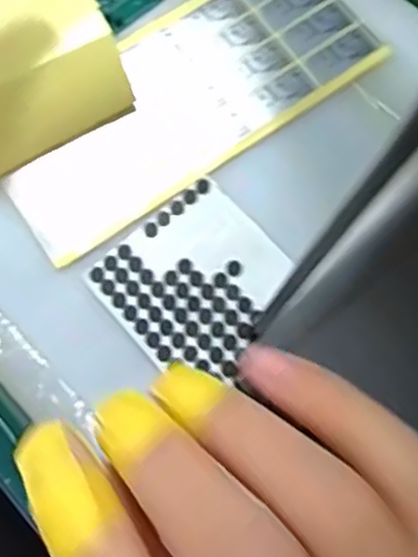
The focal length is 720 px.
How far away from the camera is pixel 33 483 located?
141mm

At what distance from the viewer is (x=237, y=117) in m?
0.493

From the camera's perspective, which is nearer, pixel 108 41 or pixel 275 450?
pixel 275 450

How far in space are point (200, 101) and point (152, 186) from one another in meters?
0.072

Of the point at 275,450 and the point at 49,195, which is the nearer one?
the point at 275,450

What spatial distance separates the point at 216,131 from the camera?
19.24 inches

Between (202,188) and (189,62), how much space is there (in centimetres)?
9.7

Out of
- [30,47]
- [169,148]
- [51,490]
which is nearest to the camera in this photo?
[51,490]

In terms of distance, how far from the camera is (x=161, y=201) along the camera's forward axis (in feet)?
1.565

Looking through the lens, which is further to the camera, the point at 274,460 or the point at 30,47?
the point at 30,47

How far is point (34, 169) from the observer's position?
0.478 m

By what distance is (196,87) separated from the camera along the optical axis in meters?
0.498

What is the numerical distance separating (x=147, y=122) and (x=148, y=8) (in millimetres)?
102

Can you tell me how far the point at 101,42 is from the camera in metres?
0.450

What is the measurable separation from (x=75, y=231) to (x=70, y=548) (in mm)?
352

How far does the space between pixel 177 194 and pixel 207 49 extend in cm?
11.4

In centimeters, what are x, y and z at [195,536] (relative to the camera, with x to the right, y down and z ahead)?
(-0.3, 4.3, 12.9)

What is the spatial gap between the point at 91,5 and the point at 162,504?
394 millimetres

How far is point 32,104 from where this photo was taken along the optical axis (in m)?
0.454

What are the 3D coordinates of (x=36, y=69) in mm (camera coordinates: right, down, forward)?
(-110, -133, 442)

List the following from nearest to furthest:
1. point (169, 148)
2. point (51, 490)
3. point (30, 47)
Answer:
point (51, 490) → point (30, 47) → point (169, 148)

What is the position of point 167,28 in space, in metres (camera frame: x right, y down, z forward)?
(-0.030, -0.182, 0.508)

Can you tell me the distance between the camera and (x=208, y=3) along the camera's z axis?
1.690 feet
